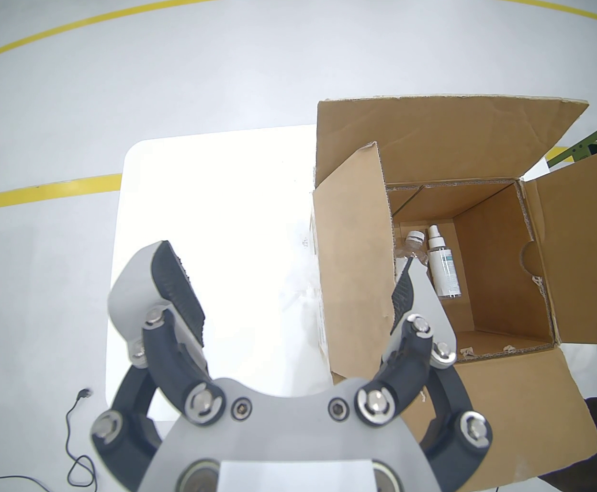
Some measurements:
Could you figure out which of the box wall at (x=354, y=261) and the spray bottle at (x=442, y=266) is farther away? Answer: The spray bottle is more distant.
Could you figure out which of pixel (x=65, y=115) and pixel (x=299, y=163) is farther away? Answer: Pixel (x=65, y=115) is more distant.
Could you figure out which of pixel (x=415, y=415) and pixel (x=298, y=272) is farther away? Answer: Pixel (x=298, y=272) is more distant.
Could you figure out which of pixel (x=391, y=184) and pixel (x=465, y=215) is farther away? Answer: Pixel (x=465, y=215) is more distant.
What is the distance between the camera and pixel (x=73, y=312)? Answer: About 100.0 centimetres from the camera.
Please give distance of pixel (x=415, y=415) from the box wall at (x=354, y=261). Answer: Looks like 18.0 centimetres.
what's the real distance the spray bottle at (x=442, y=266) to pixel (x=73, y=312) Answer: It's about 149.0 centimetres.
